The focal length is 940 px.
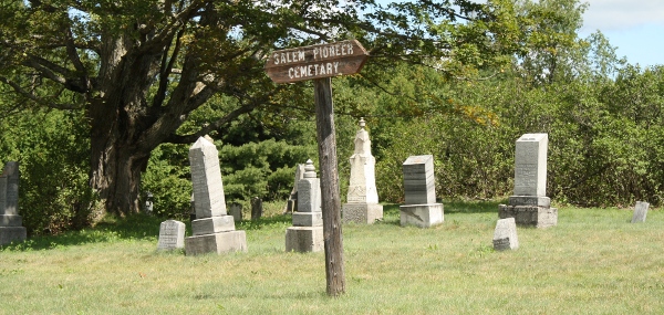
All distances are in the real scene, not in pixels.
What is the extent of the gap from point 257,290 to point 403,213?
985 cm

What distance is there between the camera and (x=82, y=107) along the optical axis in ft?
82.0

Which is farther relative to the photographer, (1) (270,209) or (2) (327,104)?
(1) (270,209)

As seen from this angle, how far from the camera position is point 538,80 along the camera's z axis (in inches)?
2109

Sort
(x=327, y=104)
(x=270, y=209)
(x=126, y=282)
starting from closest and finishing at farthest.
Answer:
(x=327, y=104), (x=126, y=282), (x=270, y=209)

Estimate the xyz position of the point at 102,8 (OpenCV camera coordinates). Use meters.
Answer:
(-4.96, -3.23, 20.33)

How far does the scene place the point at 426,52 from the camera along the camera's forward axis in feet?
74.9

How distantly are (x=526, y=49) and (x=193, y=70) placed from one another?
8525 millimetres

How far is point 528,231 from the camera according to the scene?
18.6m

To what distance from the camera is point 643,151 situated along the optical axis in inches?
1161

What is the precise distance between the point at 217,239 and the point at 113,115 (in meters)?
9.83

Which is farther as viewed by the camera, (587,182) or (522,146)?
(587,182)

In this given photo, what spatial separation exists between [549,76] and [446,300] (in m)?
45.4

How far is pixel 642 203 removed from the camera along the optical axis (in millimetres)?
21000

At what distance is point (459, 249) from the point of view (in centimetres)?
1578

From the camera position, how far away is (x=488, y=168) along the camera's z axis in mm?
33031

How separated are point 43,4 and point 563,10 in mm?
36231

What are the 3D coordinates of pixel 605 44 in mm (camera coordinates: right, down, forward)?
(15618, -6436, 53688)

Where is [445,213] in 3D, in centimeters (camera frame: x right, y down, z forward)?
(310, 154, 2570)

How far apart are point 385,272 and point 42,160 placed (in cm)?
1435

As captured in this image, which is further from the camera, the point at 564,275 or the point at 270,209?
the point at 270,209

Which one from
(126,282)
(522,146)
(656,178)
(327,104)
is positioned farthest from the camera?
(656,178)

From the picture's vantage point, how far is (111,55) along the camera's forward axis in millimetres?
24766
